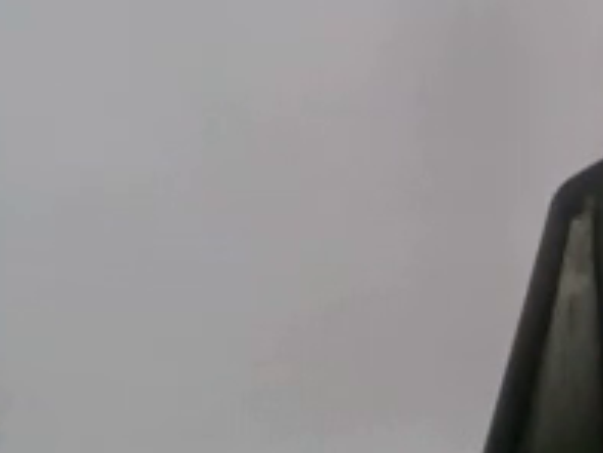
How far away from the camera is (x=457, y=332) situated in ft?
2.09

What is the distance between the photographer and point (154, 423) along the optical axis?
0.69m

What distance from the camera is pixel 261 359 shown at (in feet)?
2.14

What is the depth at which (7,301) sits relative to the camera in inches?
24.55

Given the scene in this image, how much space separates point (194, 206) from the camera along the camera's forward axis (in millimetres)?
576

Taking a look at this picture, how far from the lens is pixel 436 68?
0.51 meters

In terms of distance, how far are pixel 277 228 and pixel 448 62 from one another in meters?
0.14

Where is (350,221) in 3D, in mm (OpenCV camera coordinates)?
(30, -3, 579)

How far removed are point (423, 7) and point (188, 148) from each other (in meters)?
0.14

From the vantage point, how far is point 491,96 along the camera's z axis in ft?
1.71

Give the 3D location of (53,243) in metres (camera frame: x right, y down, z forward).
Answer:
(-0.130, 0.009, 0.594)

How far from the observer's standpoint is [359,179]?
22.05 inches

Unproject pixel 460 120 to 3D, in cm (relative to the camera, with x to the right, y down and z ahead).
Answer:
(8.6, -5.7, 53.3)

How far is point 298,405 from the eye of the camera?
682 mm

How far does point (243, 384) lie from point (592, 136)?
27.9cm
